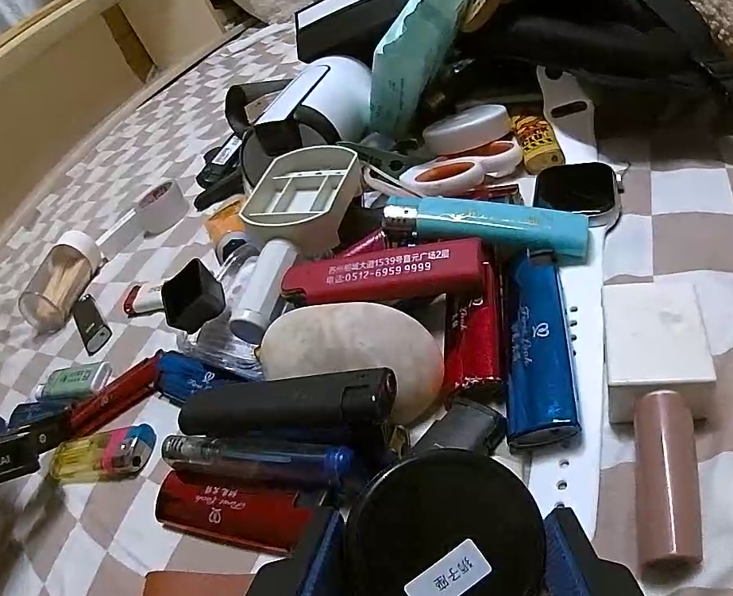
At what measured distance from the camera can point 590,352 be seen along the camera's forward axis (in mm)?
144

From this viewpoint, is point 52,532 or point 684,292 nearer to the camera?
point 684,292

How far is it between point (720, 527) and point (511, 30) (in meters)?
0.253

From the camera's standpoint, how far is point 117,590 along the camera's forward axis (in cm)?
15.2

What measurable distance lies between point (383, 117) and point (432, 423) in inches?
8.14

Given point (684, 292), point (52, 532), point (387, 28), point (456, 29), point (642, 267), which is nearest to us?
point (684, 292)

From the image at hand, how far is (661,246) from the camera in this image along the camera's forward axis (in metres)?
0.164

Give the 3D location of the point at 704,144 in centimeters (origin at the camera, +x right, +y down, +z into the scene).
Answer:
(16.6, -8.9, 20.0)

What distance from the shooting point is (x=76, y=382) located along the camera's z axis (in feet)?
0.886

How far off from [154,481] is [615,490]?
0.594 feet

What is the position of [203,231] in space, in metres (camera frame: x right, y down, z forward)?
(-0.123, -0.053, 0.357)

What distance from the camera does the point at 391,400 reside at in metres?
0.142

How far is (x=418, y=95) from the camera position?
28.2 cm

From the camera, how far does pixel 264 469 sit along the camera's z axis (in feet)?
0.503

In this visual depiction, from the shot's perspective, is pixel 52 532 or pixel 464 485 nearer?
pixel 464 485

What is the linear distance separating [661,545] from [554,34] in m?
0.234

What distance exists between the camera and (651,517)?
9.2 centimetres

